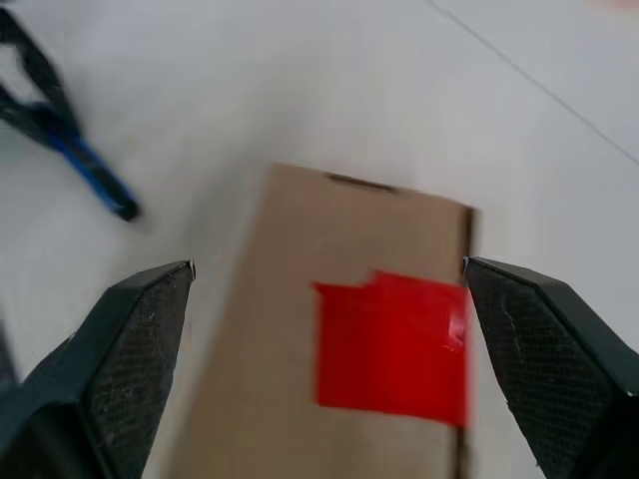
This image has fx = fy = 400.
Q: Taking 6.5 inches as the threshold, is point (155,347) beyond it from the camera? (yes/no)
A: No.
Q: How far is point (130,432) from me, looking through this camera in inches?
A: 2.5 inches.
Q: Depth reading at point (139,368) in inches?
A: 2.7 inches.
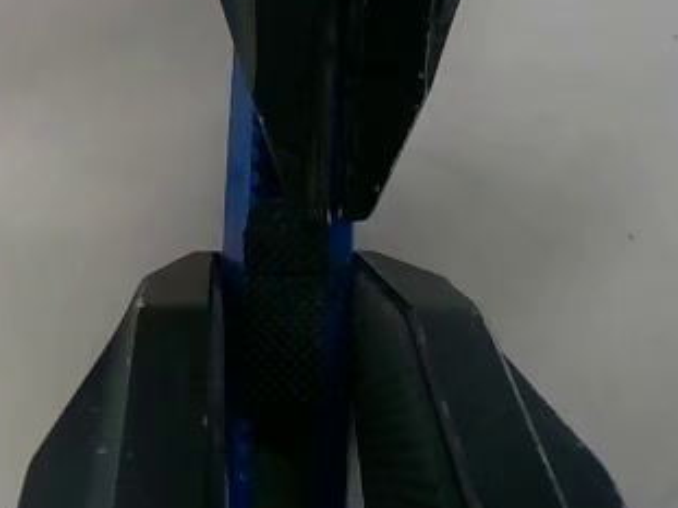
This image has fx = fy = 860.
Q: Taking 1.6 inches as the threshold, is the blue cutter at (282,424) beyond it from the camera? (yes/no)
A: Yes.
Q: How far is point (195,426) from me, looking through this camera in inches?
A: 2.6 inches.
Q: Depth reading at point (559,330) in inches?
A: 4.3 inches.
